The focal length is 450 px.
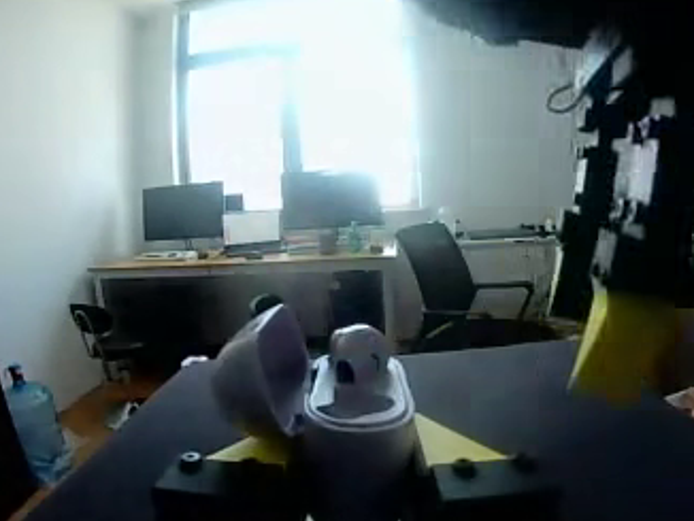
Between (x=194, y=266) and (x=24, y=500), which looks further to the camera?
(x=194, y=266)

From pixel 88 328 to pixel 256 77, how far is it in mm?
1779

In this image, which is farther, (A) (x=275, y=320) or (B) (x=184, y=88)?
(B) (x=184, y=88)

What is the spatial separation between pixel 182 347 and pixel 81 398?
0.673 metres

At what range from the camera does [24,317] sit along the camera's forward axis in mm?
1671

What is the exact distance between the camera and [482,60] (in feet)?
7.964

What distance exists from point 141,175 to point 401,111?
1.718m

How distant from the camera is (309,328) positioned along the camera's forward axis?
2.360 meters

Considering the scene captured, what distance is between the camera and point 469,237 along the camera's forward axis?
2.234 metres

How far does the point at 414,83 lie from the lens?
249.0 centimetres

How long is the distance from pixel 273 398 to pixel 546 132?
2779mm

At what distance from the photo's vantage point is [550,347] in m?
0.653

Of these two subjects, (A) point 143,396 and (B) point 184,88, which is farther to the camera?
(B) point 184,88

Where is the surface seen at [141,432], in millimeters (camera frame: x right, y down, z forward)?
(-247, 208, 471)

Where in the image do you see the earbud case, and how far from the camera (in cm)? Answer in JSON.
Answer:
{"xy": [352, 417], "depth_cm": 8.9}

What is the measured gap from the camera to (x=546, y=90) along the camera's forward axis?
2.417 metres

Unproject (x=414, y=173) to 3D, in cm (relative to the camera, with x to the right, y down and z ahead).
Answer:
(39.2, -51.1, 257.7)

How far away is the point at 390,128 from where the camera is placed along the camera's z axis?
8.406ft
